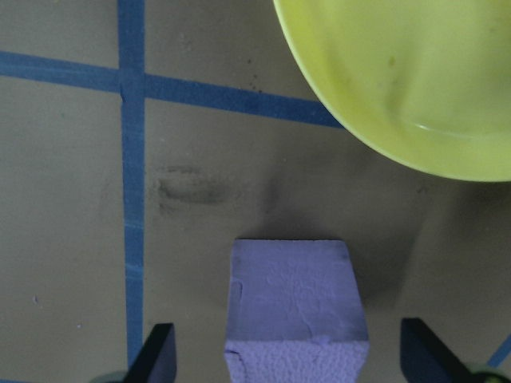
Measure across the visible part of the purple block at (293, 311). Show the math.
Real size ≈ 5.6 cm
Edge pixels: (227, 311), (363, 311)
Size in the image = 363 − 227 = 136 px
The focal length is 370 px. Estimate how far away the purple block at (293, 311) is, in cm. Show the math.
Distance = focal length × real size ÷ size in the image = 370 × 5.6 ÷ 136 = 15.2 cm
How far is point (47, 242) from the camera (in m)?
0.20
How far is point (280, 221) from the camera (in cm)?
18.9
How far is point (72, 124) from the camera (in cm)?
16.3
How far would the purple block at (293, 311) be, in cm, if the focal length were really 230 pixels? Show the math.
Distance = focal length × real size ÷ size in the image = 230 × 5.6 ÷ 136 = 9.5 cm
